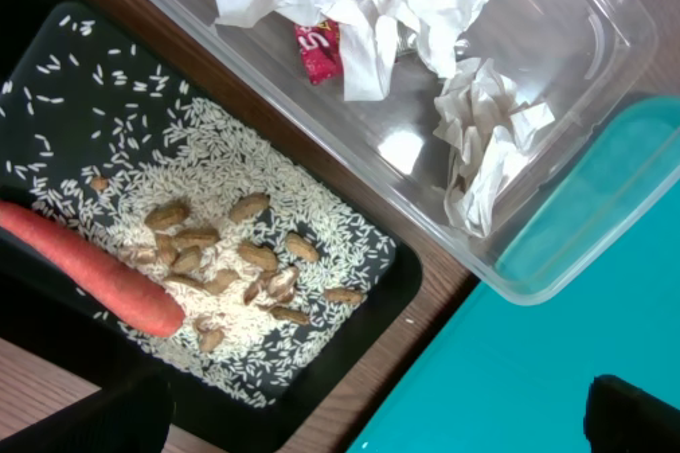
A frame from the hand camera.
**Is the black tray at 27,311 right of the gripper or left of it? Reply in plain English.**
Measured against the claw, the black tray at 27,311 lies left.

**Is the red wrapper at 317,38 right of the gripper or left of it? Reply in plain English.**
Measured against the claw, the red wrapper at 317,38 lies left.

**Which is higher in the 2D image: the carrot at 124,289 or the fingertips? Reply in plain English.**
The carrot at 124,289 is higher in the 2D image.

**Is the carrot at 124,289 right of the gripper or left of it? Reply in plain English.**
Measured against the claw, the carrot at 124,289 lies left.

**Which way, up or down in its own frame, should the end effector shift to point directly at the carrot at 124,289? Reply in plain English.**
To aim directly at the carrot at 124,289, the end effector must shift, in its own frame, down.

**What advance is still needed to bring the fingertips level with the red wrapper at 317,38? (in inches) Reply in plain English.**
In the gripper's forward direction, the gap from the tips to the red wrapper at 317,38 measures 6.9 in.

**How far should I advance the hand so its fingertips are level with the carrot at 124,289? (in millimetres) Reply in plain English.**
Counting only the direction the gripper points, the carrot at 124,289 is ahead of the jaw tips by 155 mm.

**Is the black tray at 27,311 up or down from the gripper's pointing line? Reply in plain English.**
In the end effector's frame, the vertical direction toward the black tray at 27,311 is down.

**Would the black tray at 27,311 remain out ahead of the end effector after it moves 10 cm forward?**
yes

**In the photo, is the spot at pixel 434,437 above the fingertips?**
No.

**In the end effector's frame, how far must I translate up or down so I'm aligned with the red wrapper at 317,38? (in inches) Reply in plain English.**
For the arm to point straight at the red wrapper at 317,38, its up/down shift in the end effector's frame is 2.6 in up.

